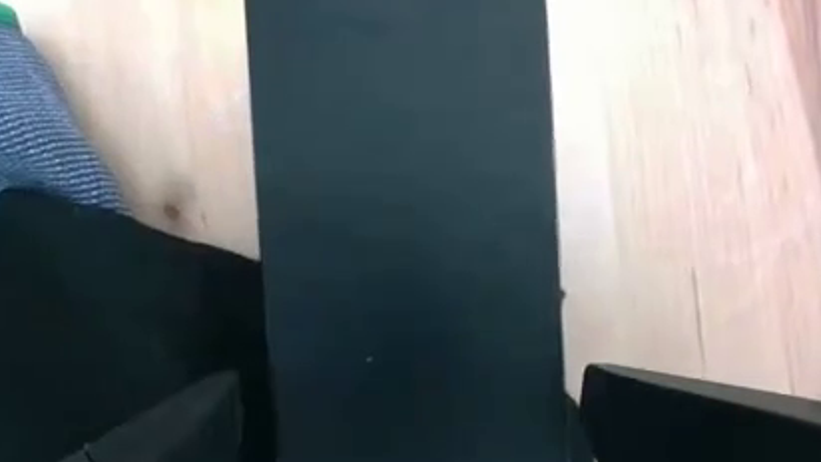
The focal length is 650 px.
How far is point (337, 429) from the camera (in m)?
0.10
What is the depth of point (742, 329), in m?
0.14
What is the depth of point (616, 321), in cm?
13.6
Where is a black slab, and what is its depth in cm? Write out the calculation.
Pixel: (397, 32)
Opposite edges: (268, 300), (556, 284)
Size in pixels = √((556 - 268)² + (300 - 284)²) = 288 px
Actual size ≈ 4.3 cm
Depth = focal length × actual size / size in pixels = 650 × 4.3 / 288 = 9.7 cm
